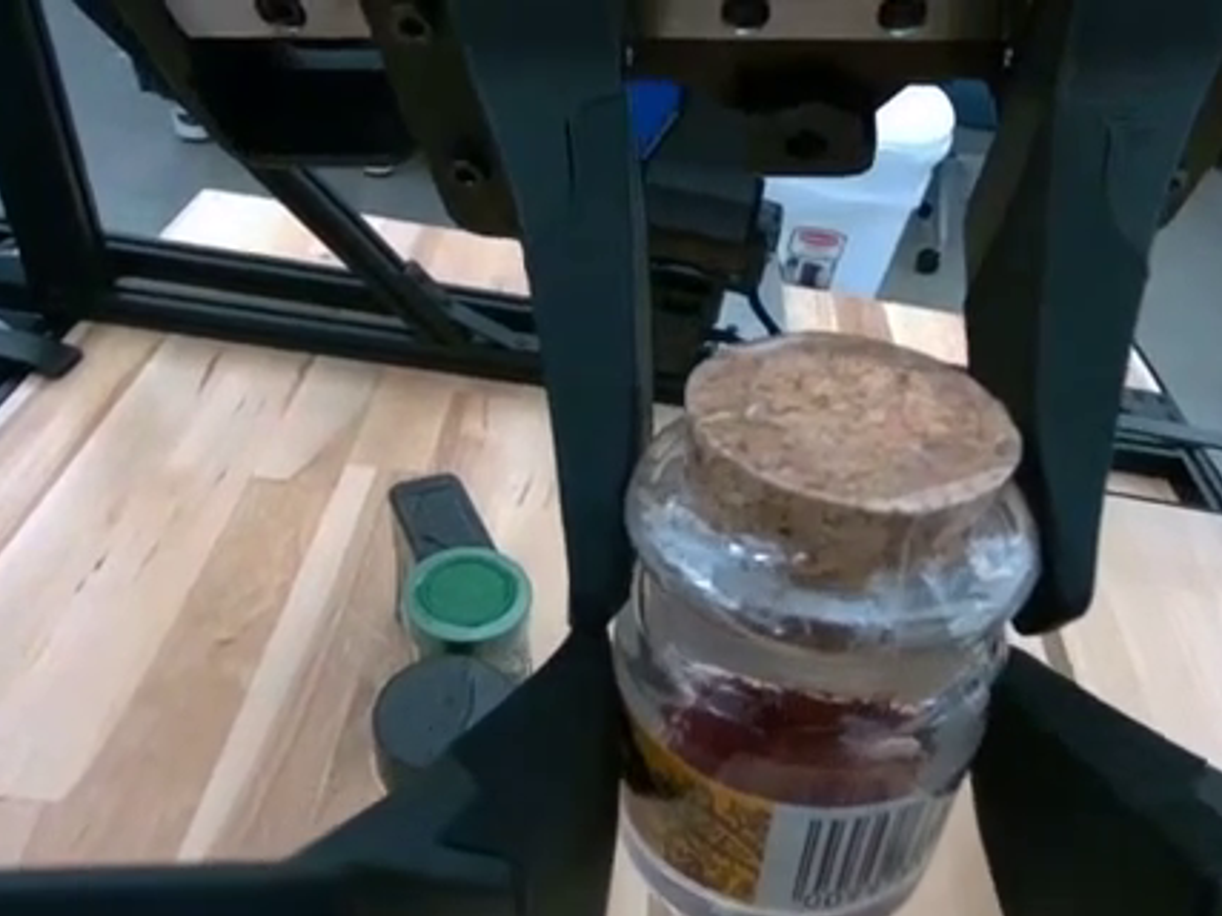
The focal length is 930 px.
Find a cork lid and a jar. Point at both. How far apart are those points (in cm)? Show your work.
Cork lid: pixel (851, 439), depth ≈ 8.2 cm
Jar: pixel (825, 510), depth ≈ 7.5 cm
Difference in the image plane ≈ 0.7 cm
Depth difference = 8.2 − 7.5 = 0.7 cm
Distance = √(difference in the image plane² + depth difference²) = √(0.7² + 0.7²) = 1.0 cm
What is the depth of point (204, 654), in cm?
41.3
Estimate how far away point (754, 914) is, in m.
0.097
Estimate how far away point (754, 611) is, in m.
0.077
